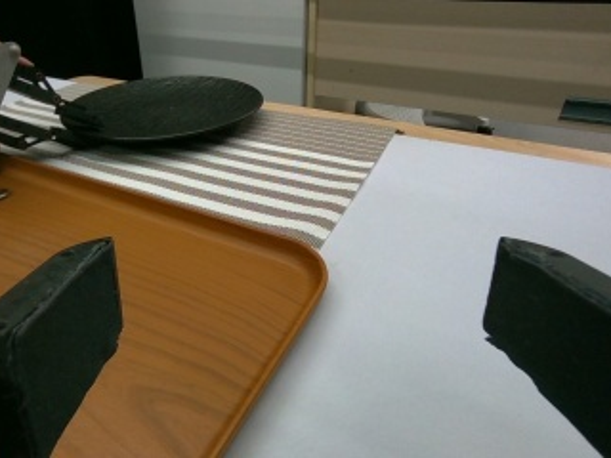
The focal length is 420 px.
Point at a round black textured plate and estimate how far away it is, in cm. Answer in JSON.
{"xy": [174, 107], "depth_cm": 46.6}
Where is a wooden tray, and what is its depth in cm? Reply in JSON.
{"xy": [222, 281], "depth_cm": 23.1}
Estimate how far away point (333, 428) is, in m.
0.162
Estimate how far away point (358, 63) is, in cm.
141.2
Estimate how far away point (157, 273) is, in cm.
23.7
